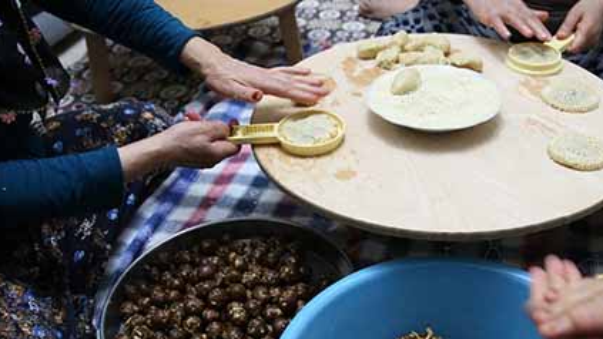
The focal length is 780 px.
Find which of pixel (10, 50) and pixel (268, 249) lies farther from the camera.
pixel (268, 249)
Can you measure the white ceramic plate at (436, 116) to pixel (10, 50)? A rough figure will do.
about 25 inches
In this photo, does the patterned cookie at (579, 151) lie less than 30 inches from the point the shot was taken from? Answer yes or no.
no
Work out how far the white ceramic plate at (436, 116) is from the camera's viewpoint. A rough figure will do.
about 47 inches
